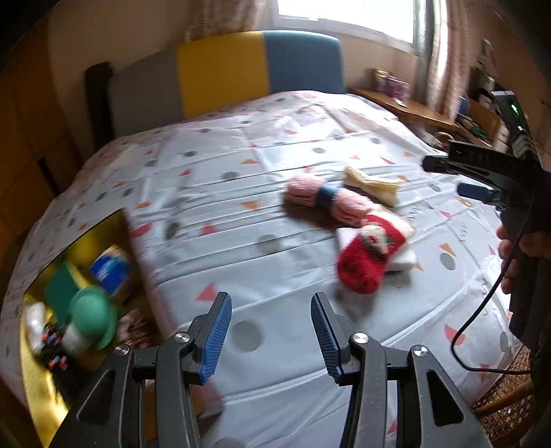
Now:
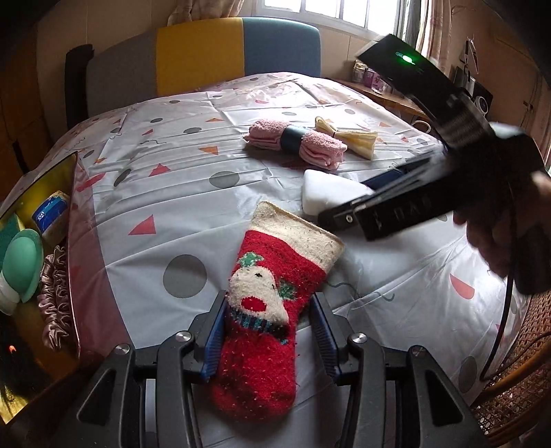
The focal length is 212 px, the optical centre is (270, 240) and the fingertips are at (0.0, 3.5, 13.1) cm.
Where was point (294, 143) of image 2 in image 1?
[326, 203]
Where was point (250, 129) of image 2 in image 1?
[287, 186]
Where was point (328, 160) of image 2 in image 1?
[356, 219]
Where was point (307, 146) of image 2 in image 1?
[338, 207]
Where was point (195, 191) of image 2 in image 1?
[245, 256]
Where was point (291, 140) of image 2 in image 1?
[324, 200]
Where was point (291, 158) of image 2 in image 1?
[324, 214]
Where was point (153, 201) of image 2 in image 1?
[209, 266]
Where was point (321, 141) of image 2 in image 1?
[350, 203]
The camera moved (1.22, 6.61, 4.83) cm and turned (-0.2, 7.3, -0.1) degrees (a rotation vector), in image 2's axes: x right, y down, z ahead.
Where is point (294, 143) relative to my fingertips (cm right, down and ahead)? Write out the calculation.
Match in image 1: (326, 203)
Lens distortion: too large to triangulate
Depth ≈ 23.2 cm
Right of the camera ≈ 2.8 cm
Down from the camera ≈ -11.4 cm
From the fingertips = (right, down, depth) - fingertips = (2.8, -11.4, 23.2) - (0.0, 3.5, 13.1) = (2.8, -14.9, 10.1) cm
Would closing now pinch that exact spot? no
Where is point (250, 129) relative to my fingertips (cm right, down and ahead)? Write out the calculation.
Match in image 1: (287, 186)
Lens distortion: too large to triangulate
Depth ≈ 24.4 cm
Right of the camera ≈ -2.6 cm
Down from the camera ≈ -14.2 cm
From the fingertips = (right, down, depth) - fingertips = (-2.6, -14.2, 24.4) - (0.0, 3.5, 13.1) = (-2.6, -17.7, 11.3) cm
Would closing now pinch that exact spot? no
